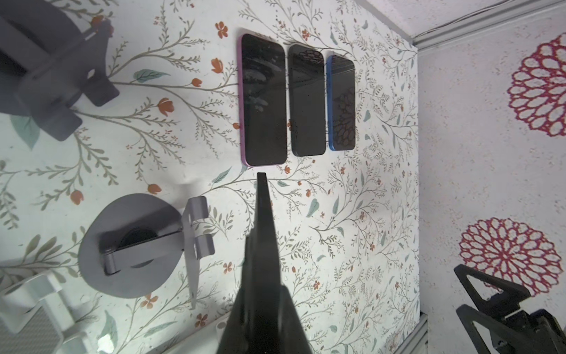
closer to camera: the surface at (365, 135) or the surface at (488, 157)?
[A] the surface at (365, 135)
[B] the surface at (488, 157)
[A] the surface at (365, 135)
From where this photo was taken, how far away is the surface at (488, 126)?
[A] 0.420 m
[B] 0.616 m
[B] 0.616 m
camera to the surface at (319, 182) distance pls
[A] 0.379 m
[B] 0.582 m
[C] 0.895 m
[A] 0.379 m
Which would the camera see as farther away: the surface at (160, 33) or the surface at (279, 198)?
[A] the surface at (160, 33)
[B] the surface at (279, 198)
[B] the surface at (279, 198)
